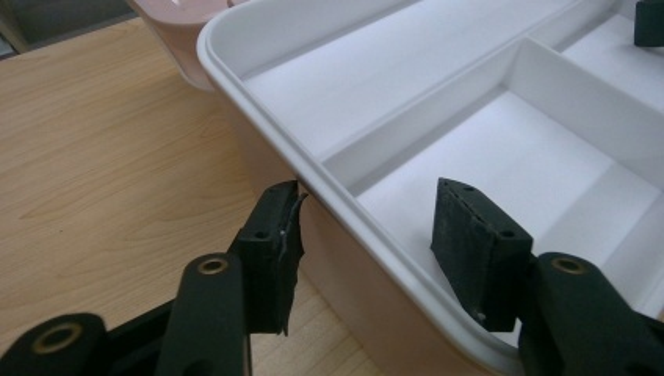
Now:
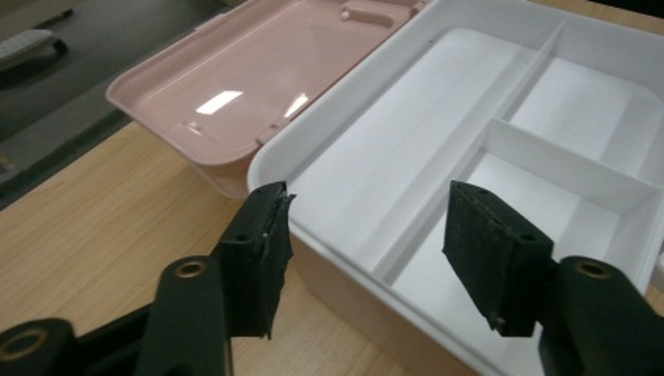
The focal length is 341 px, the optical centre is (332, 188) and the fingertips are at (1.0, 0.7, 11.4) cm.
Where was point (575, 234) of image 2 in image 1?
[592, 208]
